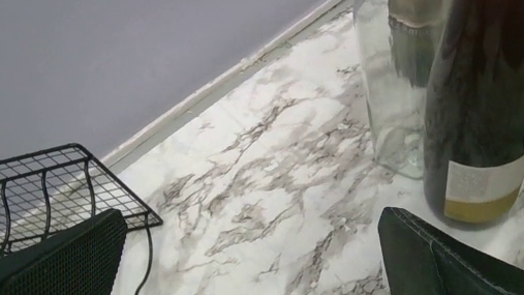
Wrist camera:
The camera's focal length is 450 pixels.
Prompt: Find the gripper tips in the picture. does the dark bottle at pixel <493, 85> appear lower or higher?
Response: The dark bottle at pixel <493, 85> is higher in the picture.

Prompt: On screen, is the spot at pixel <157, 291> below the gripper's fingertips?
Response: Yes.

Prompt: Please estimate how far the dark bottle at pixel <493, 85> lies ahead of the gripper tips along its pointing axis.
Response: 111 mm in the pointing direction.

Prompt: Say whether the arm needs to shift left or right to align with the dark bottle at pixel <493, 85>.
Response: I'd say right.

